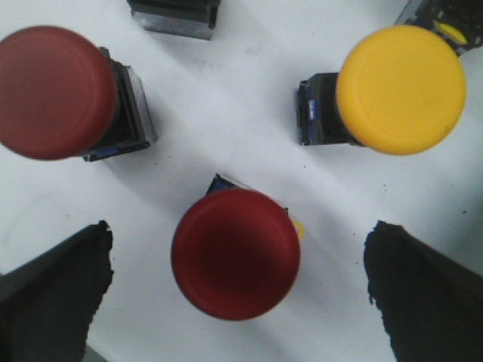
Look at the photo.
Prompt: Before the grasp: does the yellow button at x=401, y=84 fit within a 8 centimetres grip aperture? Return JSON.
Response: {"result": true}

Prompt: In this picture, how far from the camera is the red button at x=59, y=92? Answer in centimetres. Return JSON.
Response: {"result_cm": 10.3}

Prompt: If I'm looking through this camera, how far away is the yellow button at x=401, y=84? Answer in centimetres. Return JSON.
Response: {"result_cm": 10.8}

